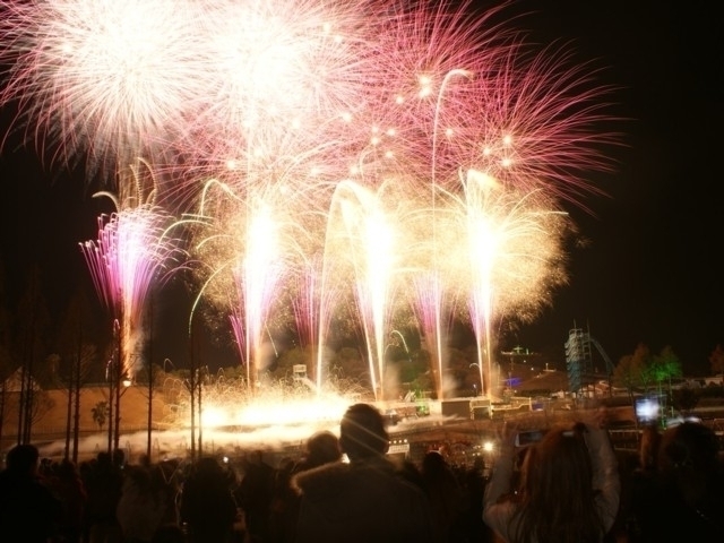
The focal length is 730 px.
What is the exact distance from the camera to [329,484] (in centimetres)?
359

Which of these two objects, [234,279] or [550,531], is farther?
[234,279]

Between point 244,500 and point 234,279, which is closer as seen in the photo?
point 244,500

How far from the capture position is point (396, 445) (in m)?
30.5

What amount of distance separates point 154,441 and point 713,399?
4507 centimetres

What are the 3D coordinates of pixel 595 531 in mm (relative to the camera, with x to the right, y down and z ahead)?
(1127, 1253, 3508)

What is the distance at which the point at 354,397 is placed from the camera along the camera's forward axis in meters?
53.2

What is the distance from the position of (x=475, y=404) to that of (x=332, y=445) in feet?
126

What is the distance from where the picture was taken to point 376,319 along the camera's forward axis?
1372 inches

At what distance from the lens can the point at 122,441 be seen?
43531 mm

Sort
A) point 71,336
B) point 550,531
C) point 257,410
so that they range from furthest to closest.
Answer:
1. point 71,336
2. point 257,410
3. point 550,531

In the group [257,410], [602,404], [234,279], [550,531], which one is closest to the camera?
[550,531]

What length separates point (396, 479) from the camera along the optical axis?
369 centimetres

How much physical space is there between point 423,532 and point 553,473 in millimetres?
701

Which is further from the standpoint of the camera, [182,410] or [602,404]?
[182,410]

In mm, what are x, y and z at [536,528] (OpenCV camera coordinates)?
(850, 1251, 3535)

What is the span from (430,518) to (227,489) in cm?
396

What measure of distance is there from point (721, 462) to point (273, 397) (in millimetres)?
46849

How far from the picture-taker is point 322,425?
133 ft

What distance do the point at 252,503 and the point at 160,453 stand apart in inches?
1244

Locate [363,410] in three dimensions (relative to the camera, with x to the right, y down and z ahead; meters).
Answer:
(0.01, 0.79, 4.12)

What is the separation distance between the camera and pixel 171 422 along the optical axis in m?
53.2

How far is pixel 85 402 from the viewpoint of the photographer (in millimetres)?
59375
